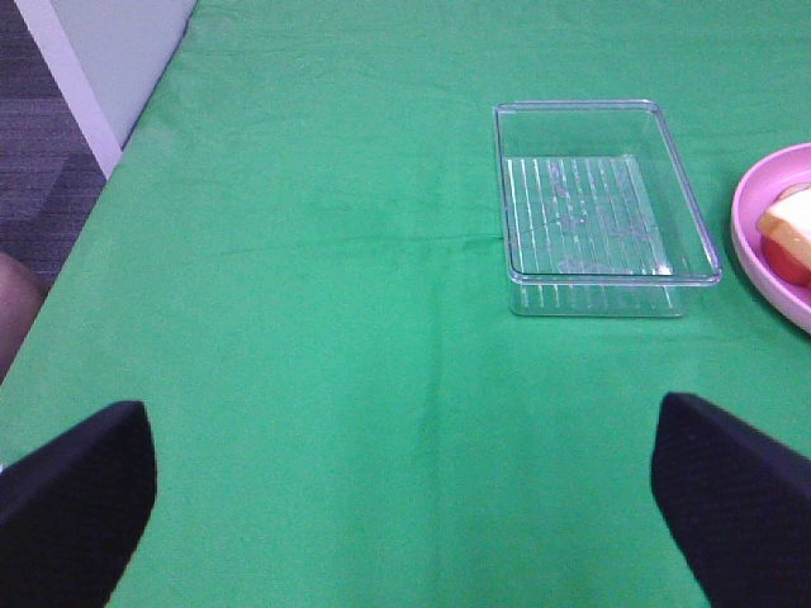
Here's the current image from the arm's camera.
How long is a straight line from the fingertips to the sandwich near column 791, row 228? No need to be exact.
Answer: 17in
